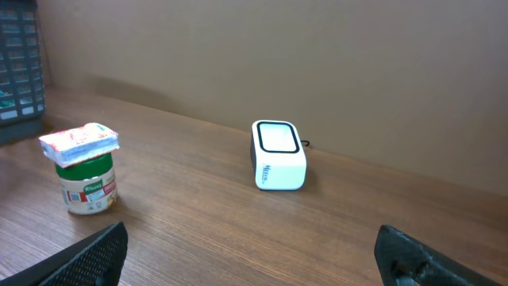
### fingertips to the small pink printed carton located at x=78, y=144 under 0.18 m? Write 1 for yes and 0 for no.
0

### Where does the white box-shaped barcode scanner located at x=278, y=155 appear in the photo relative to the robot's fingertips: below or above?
above

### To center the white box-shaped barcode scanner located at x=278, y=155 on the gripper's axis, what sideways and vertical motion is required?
right by 0.044 m / down by 0.134 m

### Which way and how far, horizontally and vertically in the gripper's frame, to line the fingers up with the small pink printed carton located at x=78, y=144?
left by 0.210 m / down by 0.058 m

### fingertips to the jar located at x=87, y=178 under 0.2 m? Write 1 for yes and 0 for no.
0

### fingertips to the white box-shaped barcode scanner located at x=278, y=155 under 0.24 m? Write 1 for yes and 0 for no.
0

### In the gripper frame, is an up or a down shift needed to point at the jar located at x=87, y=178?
down

